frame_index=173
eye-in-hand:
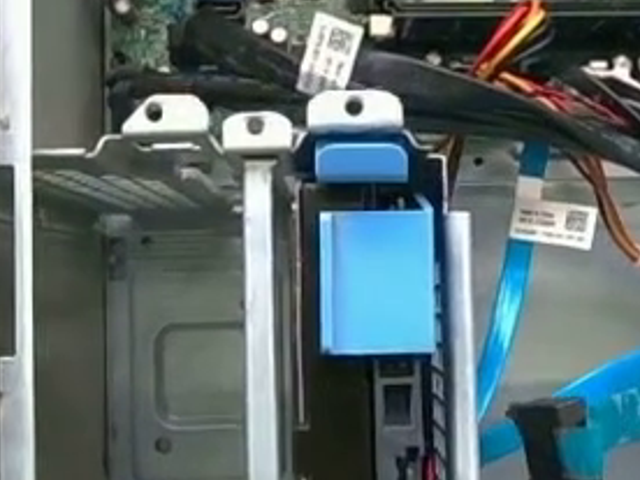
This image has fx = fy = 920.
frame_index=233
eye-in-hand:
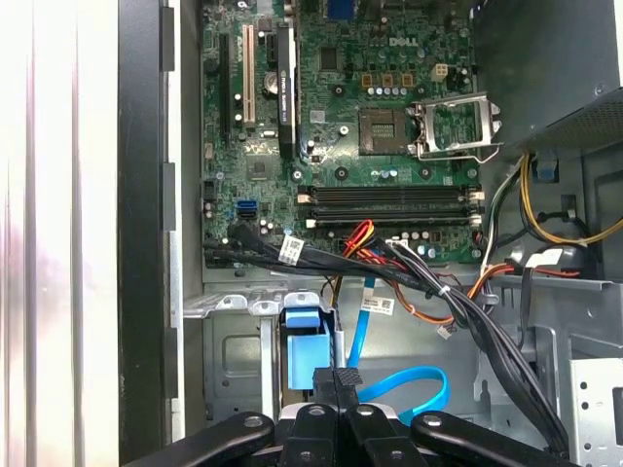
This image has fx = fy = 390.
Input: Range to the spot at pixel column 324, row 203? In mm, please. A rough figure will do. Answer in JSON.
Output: {"estimate_mm": 328}
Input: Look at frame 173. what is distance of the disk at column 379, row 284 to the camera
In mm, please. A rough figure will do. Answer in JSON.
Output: {"estimate_mm": 168}
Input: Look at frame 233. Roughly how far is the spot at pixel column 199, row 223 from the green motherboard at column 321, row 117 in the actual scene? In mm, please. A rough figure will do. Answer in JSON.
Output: {"estimate_mm": 141}
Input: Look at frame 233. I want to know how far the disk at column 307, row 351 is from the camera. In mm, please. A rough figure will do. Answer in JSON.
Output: {"estimate_mm": 191}
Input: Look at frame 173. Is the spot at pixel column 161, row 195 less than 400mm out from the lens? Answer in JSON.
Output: {"estimate": true}
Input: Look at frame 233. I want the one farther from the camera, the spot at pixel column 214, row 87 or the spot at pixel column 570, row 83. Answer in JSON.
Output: {"estimate": "spot at pixel column 214, row 87"}
